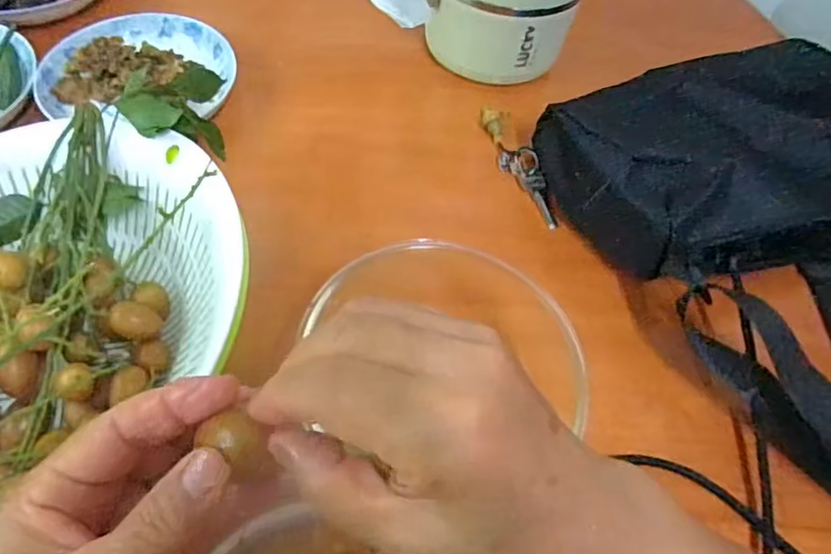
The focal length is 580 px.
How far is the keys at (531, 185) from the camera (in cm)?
49.9
